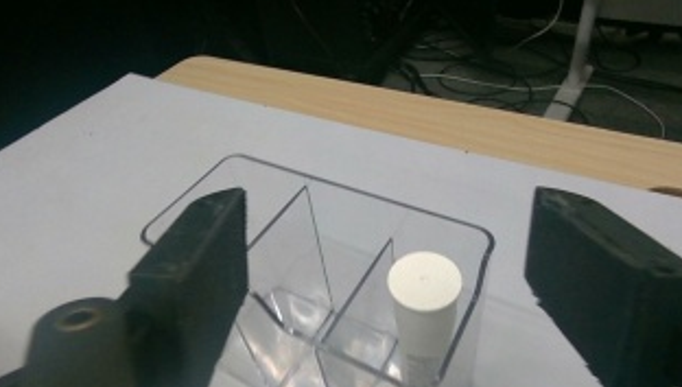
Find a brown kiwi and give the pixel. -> no brown kiwi visible
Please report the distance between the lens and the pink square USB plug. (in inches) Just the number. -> no pink square USB plug in view
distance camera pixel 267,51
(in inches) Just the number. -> 61.1
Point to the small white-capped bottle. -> 420,313
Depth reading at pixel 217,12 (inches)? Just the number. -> 57.5
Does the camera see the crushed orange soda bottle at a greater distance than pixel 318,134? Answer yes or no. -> crushed orange soda bottle not found
